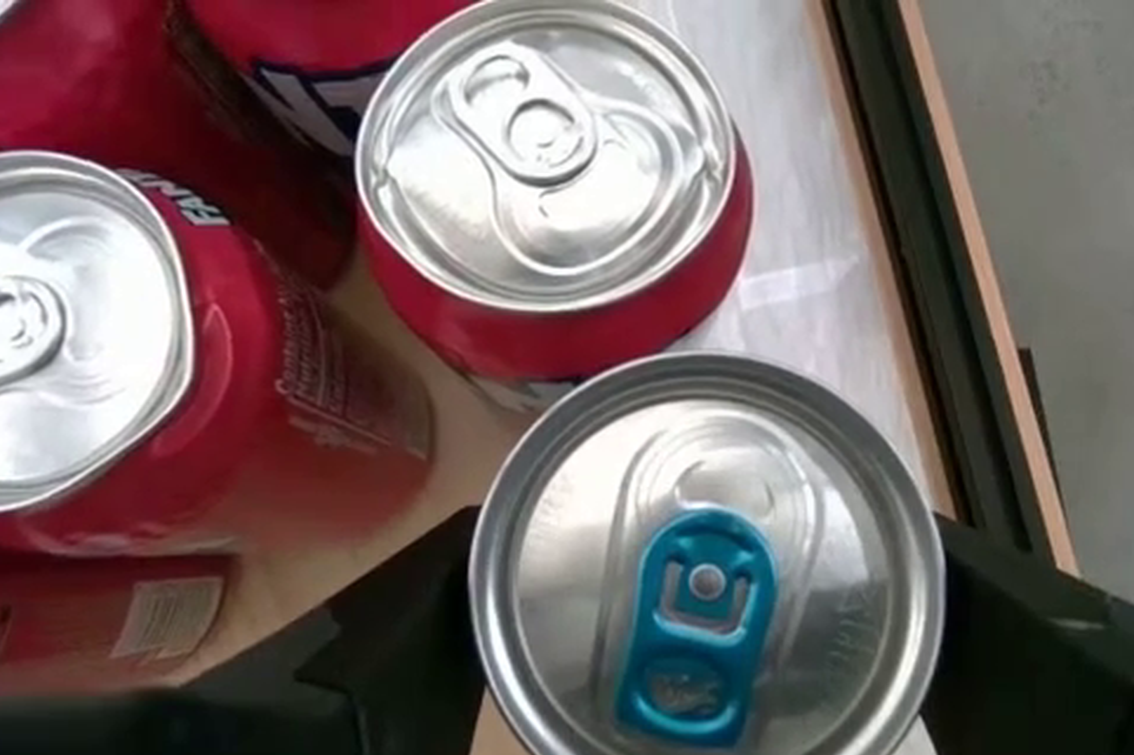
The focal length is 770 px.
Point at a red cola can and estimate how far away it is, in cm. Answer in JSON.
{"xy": [130, 403], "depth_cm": 11.2}
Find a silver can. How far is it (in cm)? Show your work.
Position in the image: (711, 553)
Edges: (474, 595), (942, 595)
Apparent size = 942 - 474 = 468 px
True size ≈ 5.0 cm
Depth = focal length · true size / apparent size = 770 · 5.0 / 468 = 8.2 cm
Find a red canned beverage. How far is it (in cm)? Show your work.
Position in the image: (554, 168)
Edges: (377, 273), (720, 101)
Apparent size = √((720 - 377)² + (273 - 101)²) = 384 px
True size ≈ 5.8 cm
Depth = focal length · true size / apparent size = 770 · 5.8 / 384 = 11.6 cm
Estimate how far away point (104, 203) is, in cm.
11.6
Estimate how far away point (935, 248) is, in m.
0.283
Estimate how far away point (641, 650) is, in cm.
8.0
